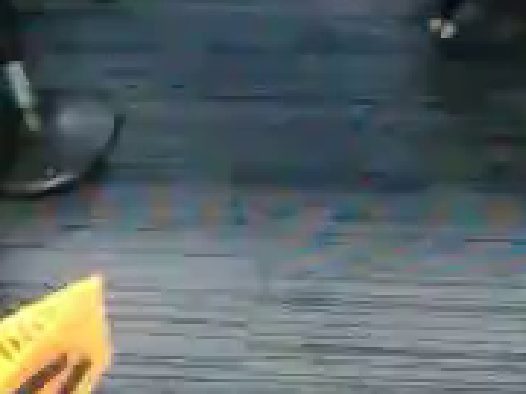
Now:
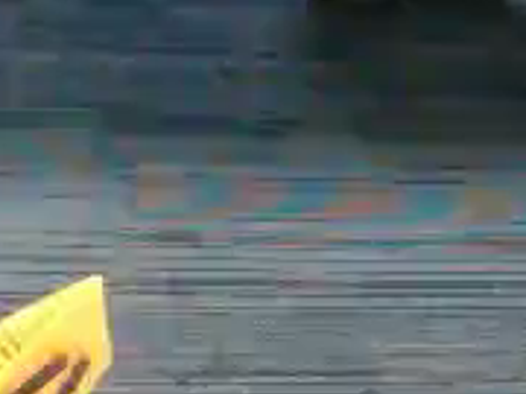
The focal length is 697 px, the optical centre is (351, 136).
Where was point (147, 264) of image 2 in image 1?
[284, 328]
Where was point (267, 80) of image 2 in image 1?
[392, 132]
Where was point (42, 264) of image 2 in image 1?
[178, 324]
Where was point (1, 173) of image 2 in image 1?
[136, 229]
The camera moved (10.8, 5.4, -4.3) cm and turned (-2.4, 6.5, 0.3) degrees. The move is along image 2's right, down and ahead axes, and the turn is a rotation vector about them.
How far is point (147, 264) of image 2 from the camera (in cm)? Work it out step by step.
Same point in image 1: (284, 328)
Lens distortion: small
Corrected for the turn = (284, 328) rotated by (2.4, -6.5, -0.3) degrees = (205, 301)
Shift in x = 205 - 147 = 58 px
Pixels from centre = 205 - 351 = -146 px
Depth = (focal length * move right - pixels from centre * move ahead) / shift = (697 * 10.8 - (-146) * (-4.3)) / 58 = (7527.6 - 627.8) / 58 = 6899.8 / 58 = 119.0 cm
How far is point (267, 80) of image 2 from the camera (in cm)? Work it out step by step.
Same point in image 1: (392, 132)
Lens distortion: small
Corrected for the turn = (392, 132) rotated by (2.4, -6.5, -0.3) degrees = (313, 103)
Shift in x = 313 - 267 = 46 px
Pixels from centre = 313 - 351 = -38 px
Depth = (focal length * move right - pixels from centre * move ahead) / shift = (697 * 10.8 - (-38) * (-4.3)) / 46 = (7527.6 - 163.4) / 46 = 7364.2 / 46 = 160.1 cm
